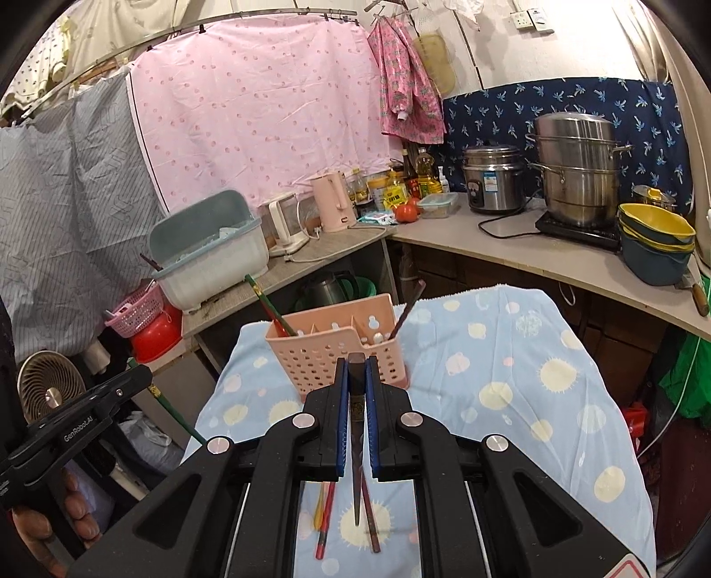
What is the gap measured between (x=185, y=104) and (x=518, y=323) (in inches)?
50.43

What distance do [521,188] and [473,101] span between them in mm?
493

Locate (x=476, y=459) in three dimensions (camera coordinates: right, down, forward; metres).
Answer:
(0.033, 0.045, 0.063)

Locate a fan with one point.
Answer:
(48, 391)

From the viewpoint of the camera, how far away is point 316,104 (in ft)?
3.37

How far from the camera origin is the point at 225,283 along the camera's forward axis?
0.83 metres

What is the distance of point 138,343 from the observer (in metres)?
0.75

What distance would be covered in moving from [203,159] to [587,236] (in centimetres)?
132.9

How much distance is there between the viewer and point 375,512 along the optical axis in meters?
0.26

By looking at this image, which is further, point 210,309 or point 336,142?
point 336,142

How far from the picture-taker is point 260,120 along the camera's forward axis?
920mm

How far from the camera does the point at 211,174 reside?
893mm

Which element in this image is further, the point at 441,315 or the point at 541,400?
the point at 441,315

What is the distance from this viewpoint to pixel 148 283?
877 mm

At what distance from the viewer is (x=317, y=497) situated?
11.41 inches

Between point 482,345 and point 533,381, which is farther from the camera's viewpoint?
point 482,345

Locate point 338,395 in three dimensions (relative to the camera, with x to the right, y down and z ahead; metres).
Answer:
(-0.006, 0.033, 0.091)

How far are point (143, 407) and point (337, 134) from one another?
140.6 centimetres

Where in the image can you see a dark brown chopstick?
[356, 427]
